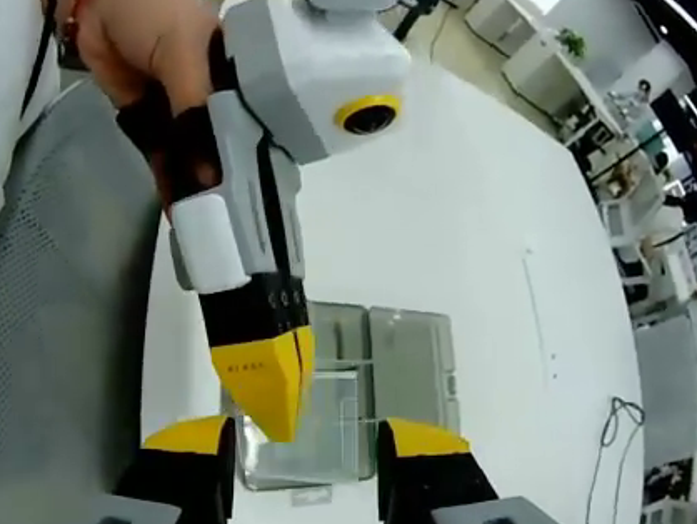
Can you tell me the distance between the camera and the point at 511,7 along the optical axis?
3.275 meters

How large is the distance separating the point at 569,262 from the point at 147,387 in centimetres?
80.3

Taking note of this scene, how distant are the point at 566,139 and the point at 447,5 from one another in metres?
2.476

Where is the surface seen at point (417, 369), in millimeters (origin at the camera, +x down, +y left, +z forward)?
(112, -74, 354)

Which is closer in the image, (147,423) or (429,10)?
(147,423)

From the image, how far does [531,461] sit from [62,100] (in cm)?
66.5

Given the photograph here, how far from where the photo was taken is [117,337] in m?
0.254

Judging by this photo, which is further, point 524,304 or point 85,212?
point 524,304

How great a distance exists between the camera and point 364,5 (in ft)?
0.337

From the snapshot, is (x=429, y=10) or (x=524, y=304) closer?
(x=524, y=304)

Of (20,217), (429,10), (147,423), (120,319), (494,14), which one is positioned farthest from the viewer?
(494,14)

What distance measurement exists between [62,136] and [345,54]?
0.200 meters

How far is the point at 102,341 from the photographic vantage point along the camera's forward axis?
0.235 metres

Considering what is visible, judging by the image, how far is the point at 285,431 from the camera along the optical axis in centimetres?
12.3

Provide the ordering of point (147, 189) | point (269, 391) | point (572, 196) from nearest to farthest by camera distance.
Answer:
point (269, 391)
point (147, 189)
point (572, 196)

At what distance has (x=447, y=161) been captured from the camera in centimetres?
57.8

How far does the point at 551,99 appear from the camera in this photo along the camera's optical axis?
3251mm

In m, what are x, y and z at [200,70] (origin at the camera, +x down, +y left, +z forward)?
(-0.067, 0.050, 0.102)

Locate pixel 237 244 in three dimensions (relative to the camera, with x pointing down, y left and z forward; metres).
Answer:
(-0.006, 0.035, 0.107)

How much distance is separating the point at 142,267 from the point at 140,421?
14.6 cm

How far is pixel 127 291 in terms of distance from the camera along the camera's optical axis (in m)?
0.275

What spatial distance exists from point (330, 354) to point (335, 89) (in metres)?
0.269

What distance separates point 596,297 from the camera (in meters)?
0.707
